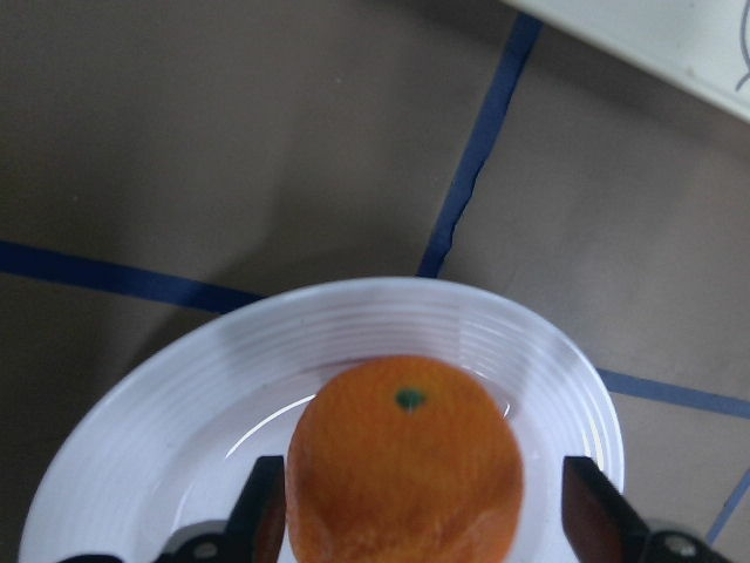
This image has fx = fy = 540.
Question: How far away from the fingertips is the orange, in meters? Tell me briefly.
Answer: Estimated at 0.014 meters.

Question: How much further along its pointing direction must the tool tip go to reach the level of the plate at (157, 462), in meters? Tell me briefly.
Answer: Looks like 0.010 meters.

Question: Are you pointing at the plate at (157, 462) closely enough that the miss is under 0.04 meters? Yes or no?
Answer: no

